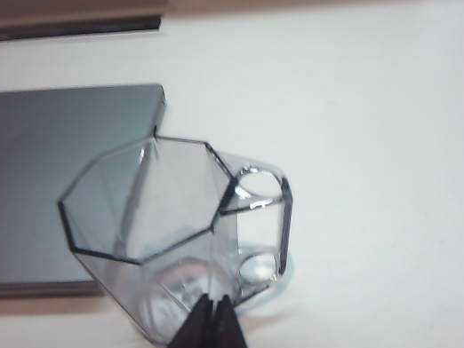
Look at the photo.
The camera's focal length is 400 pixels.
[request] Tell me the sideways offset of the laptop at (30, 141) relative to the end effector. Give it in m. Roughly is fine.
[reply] 0.19 meters left
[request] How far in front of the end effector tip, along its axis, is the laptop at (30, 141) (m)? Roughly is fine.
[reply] approx. 0.24 meters
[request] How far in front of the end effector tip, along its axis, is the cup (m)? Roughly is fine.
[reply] approx. 0.08 meters
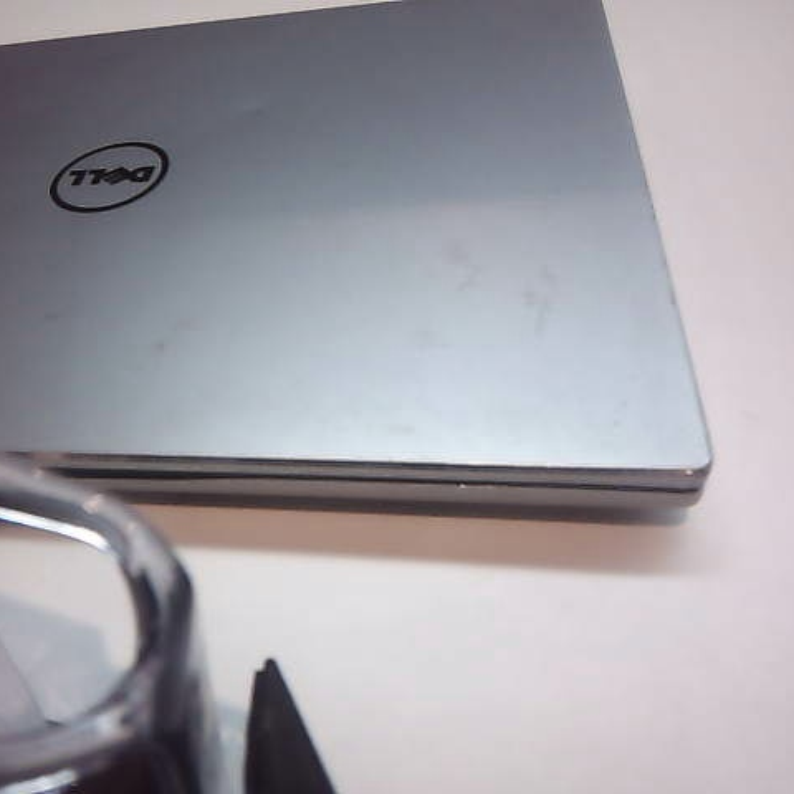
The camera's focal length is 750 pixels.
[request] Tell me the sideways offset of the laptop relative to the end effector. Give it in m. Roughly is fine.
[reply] 0.02 meters right
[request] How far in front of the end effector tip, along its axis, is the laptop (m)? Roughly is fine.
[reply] approx. 0.13 meters
